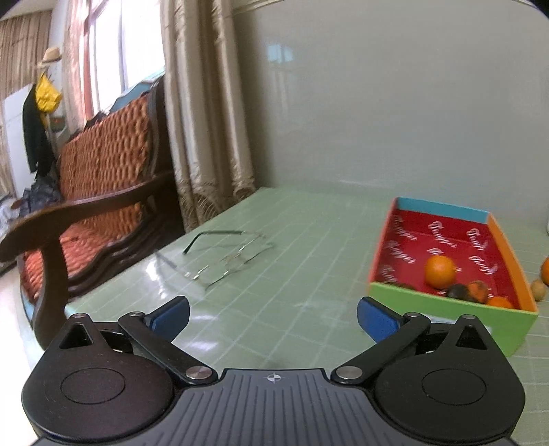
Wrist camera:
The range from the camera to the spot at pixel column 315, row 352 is 0.204 metres.
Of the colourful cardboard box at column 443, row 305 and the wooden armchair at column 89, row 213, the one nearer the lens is the colourful cardboard box.
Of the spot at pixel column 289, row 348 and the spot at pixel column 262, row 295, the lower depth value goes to the spot at pixel column 289, row 348.
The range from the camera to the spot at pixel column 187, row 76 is 0.509 metres.
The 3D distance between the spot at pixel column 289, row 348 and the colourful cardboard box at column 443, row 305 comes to 0.134 metres.
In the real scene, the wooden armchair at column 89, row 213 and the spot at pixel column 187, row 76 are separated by 0.403 metres, point to point.
